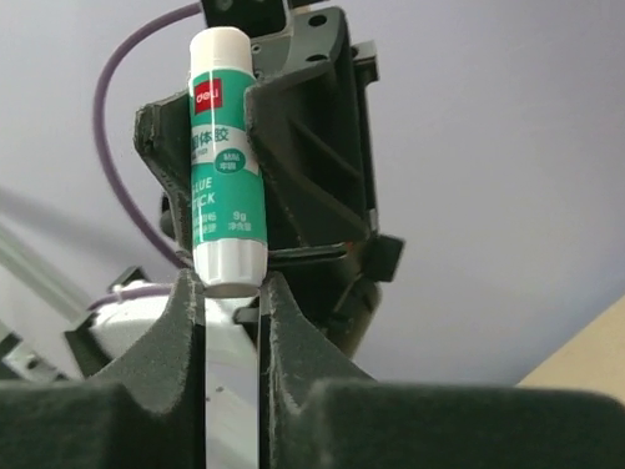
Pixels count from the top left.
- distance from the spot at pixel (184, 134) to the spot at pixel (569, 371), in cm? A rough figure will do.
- Roughly 62cm
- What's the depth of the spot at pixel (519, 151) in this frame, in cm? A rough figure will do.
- Roughly 67cm
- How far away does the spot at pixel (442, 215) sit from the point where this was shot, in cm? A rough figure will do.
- Roughly 71cm
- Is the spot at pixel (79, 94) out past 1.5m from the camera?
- No
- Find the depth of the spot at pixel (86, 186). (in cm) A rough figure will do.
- Roughly 78cm
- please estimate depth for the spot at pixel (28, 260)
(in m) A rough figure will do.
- Roughly 0.83m
